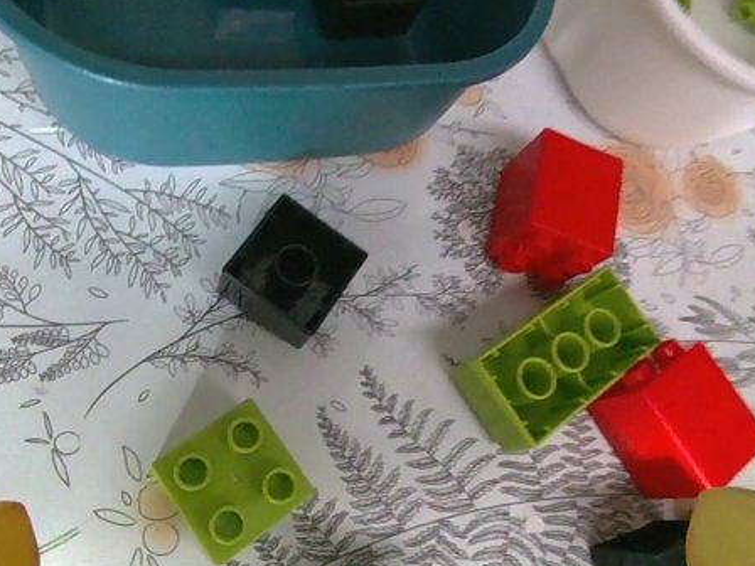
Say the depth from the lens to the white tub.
About 0.224 m from the camera.

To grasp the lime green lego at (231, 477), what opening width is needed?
Looks like 0.031 m.

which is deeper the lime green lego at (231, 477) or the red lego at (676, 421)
That would be the red lego.

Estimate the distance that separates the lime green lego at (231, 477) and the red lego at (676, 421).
Around 0.134 m, point to point.

